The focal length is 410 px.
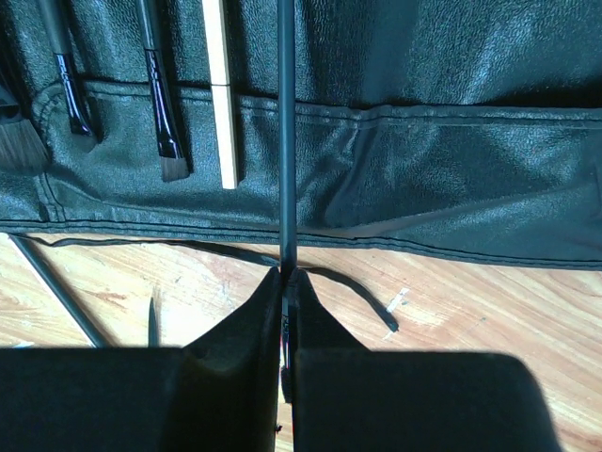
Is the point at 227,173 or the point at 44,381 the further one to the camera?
the point at 227,173

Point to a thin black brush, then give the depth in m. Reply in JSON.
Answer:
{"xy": [287, 141], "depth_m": 0.130}

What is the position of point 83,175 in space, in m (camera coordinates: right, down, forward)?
(-0.091, -0.021, 0.169)

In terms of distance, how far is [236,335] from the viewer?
8.3cm

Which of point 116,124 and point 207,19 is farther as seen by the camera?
point 116,124

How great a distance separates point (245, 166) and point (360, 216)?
51 mm

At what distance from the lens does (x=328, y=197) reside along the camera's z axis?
166 millimetres

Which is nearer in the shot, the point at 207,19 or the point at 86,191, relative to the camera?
the point at 207,19

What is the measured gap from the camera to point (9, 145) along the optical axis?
0.15 meters

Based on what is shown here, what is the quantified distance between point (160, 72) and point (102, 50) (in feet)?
0.07

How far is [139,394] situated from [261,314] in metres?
0.07

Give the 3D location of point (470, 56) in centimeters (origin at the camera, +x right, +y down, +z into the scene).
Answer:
(5.5, -5.5, 12.9)

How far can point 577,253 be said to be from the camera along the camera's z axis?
17.6 cm

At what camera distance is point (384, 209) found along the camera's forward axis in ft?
0.54

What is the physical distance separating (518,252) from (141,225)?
0.17 meters

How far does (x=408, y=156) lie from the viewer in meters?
0.15

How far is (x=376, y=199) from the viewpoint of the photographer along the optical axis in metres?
0.16

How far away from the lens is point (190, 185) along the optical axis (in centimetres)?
16.9
